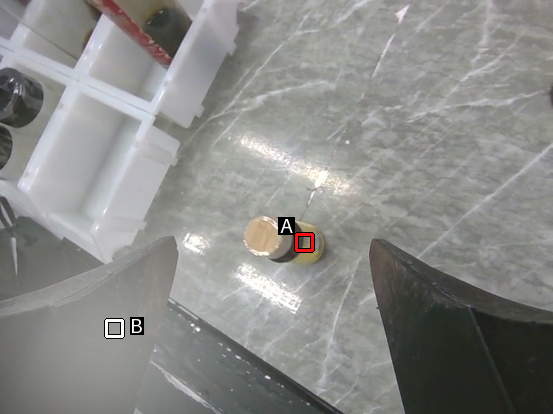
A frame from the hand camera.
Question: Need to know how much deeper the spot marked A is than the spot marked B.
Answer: 18.0 cm

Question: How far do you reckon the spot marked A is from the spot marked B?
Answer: 19.2 cm

